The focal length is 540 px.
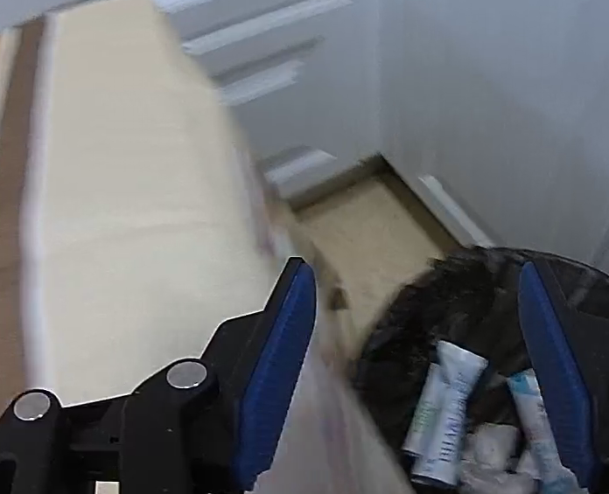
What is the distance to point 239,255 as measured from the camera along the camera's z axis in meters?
0.202

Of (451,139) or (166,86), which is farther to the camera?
(451,139)

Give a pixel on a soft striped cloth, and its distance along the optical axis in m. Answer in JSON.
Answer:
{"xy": [85, 204], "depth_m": 0.216}

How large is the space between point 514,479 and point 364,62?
553 mm

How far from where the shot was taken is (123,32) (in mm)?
295

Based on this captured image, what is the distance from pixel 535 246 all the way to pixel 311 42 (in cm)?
37.0

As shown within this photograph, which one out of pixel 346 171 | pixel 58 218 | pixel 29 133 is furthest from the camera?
pixel 346 171

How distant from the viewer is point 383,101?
766mm

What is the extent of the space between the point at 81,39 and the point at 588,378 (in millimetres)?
322

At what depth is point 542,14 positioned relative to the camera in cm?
39.3

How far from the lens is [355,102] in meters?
0.752

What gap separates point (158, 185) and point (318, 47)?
49.7 cm

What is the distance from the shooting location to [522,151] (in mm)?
519

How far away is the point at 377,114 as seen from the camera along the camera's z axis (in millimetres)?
795

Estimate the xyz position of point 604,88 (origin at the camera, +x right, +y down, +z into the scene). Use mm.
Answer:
(239, -123, 372)

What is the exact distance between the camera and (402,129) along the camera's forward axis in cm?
75.7

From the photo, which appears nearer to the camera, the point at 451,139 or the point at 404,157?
the point at 451,139

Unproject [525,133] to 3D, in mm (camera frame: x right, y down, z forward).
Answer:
(221, -111, 501)
